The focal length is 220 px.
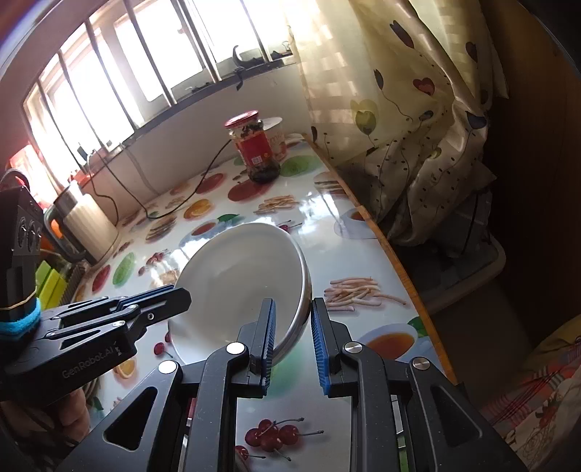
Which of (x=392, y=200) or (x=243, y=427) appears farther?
(x=392, y=200)

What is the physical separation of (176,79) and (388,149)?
62.3 centimetres

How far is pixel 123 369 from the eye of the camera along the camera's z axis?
21.8cm

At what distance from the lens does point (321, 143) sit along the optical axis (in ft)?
1.61

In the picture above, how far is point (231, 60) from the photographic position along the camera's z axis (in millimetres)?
451

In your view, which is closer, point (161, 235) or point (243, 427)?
point (243, 427)

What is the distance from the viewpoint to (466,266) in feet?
1.53

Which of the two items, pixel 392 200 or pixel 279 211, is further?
pixel 392 200

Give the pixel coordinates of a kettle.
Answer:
(86,225)

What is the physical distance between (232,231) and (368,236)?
0.16m

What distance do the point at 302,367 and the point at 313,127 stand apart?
50.0 centimetres

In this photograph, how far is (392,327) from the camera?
172 millimetres

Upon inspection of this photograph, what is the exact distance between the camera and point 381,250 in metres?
0.23

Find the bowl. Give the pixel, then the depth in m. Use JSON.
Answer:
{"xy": [239, 275], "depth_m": 0.162}

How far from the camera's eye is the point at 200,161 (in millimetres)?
582

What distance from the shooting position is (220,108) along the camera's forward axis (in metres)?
0.49

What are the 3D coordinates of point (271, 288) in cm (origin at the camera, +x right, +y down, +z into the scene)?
(-1.2, 2.8, 14.7)

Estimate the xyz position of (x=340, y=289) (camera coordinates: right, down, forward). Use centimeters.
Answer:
(5.1, 4.2, 21.6)

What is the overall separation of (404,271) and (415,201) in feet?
0.86
